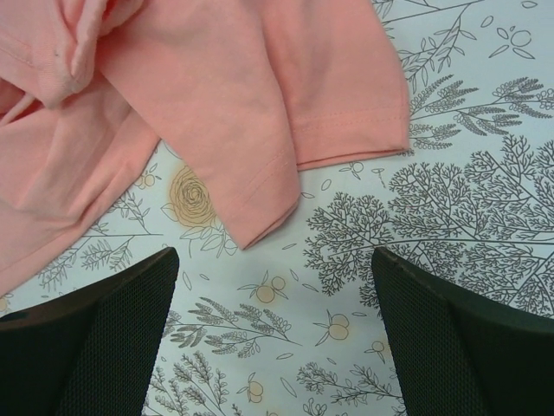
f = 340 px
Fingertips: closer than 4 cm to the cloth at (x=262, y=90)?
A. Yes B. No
B.

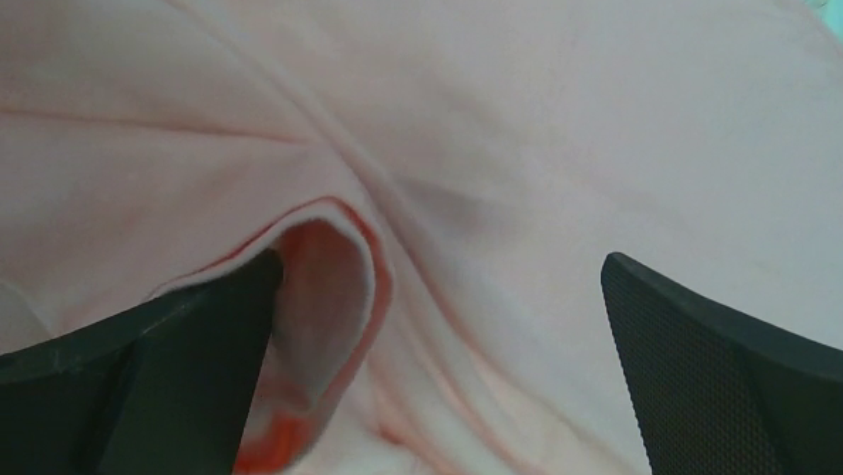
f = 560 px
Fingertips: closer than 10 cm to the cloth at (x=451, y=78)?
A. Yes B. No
A.

